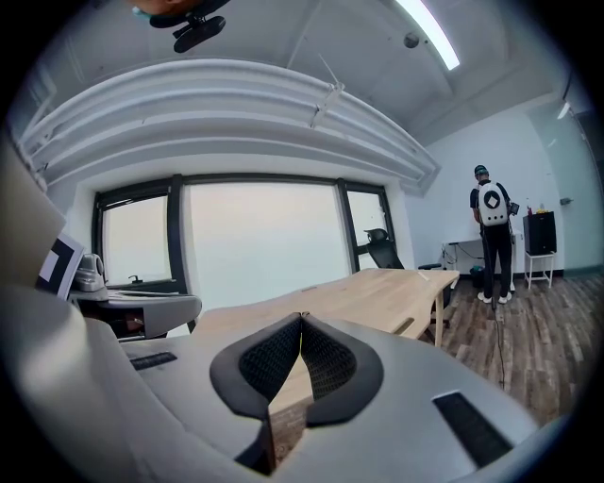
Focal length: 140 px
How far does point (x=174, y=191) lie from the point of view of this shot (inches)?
33.1 inches.
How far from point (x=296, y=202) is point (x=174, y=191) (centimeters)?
107.6 centimeters.
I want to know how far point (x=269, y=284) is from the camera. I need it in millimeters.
1181 millimeters.
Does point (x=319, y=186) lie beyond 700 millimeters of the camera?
Yes.
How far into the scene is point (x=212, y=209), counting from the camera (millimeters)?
1048 millimeters.
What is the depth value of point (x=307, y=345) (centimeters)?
9.4 centimeters.
